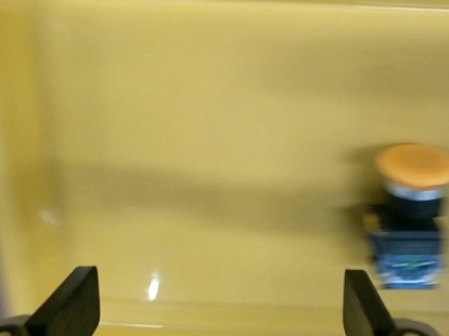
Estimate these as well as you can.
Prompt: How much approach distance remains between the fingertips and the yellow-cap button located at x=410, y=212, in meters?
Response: 0.058m

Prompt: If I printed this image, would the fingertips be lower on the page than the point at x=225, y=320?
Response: no

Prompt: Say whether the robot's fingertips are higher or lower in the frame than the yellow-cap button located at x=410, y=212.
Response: lower

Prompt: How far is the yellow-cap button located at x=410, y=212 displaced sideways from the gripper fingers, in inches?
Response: right by 3.7in

